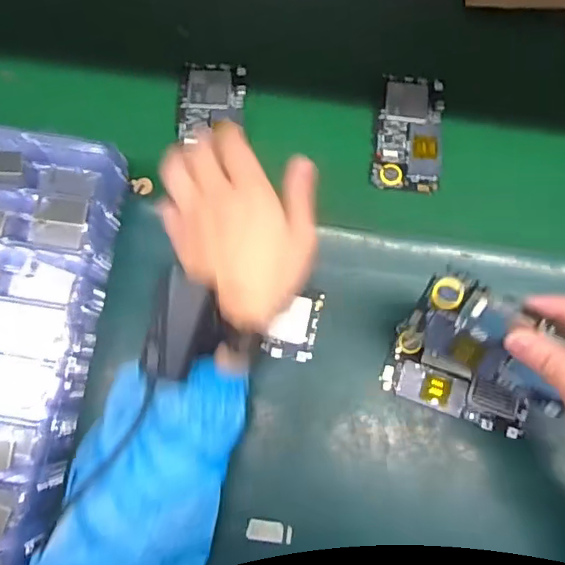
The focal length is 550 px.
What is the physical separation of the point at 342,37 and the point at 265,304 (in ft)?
1.35

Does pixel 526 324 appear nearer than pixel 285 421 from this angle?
Yes

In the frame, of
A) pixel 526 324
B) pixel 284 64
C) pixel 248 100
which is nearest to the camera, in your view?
pixel 526 324

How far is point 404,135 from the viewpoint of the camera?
1.770ft

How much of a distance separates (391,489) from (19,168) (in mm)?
417

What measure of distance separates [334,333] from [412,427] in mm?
104

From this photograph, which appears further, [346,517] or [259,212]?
[346,517]

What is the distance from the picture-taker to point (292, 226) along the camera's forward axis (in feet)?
1.27

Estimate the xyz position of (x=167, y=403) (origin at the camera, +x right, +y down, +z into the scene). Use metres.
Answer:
(-0.074, 0.078, 0.353)

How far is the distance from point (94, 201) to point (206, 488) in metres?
0.25

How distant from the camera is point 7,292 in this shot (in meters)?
0.45

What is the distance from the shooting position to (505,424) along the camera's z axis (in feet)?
1.53

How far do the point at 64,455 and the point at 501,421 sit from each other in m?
0.36

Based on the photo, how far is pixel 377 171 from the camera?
1.733 feet

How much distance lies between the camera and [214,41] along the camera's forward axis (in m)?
0.59

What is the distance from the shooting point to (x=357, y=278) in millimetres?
494

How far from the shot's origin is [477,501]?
1.505 ft

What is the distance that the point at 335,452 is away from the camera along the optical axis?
1.538 ft

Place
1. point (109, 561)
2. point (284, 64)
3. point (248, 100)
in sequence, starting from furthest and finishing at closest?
point (284, 64) > point (248, 100) > point (109, 561)

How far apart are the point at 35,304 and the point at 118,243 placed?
0.319ft

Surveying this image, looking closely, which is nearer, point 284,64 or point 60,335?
point 60,335

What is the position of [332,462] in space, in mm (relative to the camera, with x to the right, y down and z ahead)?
(42, 153, 467)

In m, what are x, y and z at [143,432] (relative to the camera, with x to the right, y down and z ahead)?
(-0.089, 0.096, 0.348)
